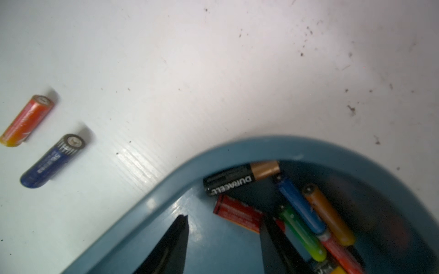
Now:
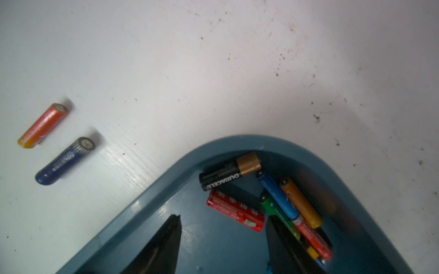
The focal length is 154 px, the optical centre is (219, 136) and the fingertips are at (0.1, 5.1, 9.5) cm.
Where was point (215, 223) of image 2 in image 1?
[223, 233]
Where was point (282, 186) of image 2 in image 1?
[306, 195]
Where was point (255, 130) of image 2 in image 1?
[272, 125]
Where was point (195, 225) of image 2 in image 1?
[200, 235]
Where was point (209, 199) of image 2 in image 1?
[216, 207]
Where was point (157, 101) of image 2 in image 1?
[153, 91]
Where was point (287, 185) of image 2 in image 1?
[312, 194]
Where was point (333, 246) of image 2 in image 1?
[367, 267]
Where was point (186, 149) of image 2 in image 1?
[189, 148]
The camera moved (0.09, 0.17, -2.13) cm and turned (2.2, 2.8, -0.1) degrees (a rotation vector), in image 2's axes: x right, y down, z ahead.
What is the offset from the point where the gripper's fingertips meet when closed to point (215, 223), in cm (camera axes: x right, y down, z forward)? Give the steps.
In image 1: (223, 233)
Lens distortion: small
Corrected for the turn = (223, 233) rotated by (-2.2, -2.8, 0.1) degrees = (215, 241)
Disparity in y = 241 - 223 = 18 px
Pixels from centre = 241 - 136 = 105 px
Depth = (focal length * move down - pixels from centre * move ahead) / disparity = (154 * 0.17 - 105 * (-2.13)) / 18 = (26.18 - (-223.65)) / 18 = 249.83 / 18 = 13.9 cm
Right of the camera ~ -0.3 cm
Down from the camera ~ 7.3 cm
From the fingertips = (right, down, depth) - fingertips = (-0.3, 7.3, 13.9) - (0.1, 5.1, 9.5) = (-0.4, 2.2, 4.4) cm
Would closing now pinch that exact spot? no
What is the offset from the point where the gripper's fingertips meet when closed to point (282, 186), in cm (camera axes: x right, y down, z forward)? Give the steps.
In image 1: (306, 195)
Lens distortion: small
Corrected for the turn = (306, 195) rotated by (-2.2, -2.8, 0.1) degrees = (297, 200)
Disparity in x = 297 - 282 = 15 px
Pixels from centre = 297 - 219 = 78 px
Depth = (focal length * move right - pixels from centre * move ahead) / disparity = (154 * 0.09 - 78 * (-2.13)) / 15 = (13.86 - (-166.14)) / 15 = 180 / 15 = 12.0 cm
Right of the camera ~ 4.9 cm
Down from the camera ~ 3.6 cm
From the fingertips = (right, down, depth) - fingertips = (4.9, 3.6, 12.0) - (0.1, 5.1, 9.5) = (4.8, -1.5, 2.5) cm
Would closing now pinch that exact spot? no
